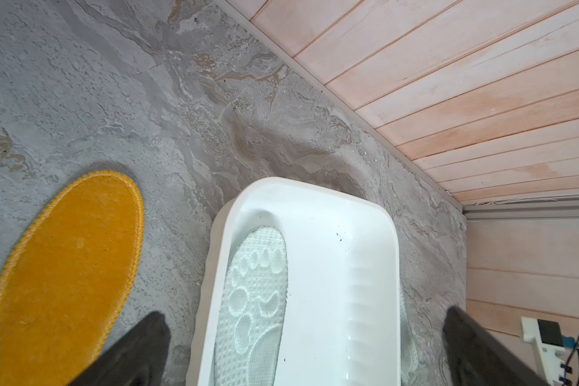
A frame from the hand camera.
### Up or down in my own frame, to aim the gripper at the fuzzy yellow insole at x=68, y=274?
Down.

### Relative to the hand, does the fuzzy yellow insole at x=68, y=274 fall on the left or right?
Left.

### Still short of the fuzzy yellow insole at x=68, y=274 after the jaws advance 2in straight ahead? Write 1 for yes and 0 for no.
1

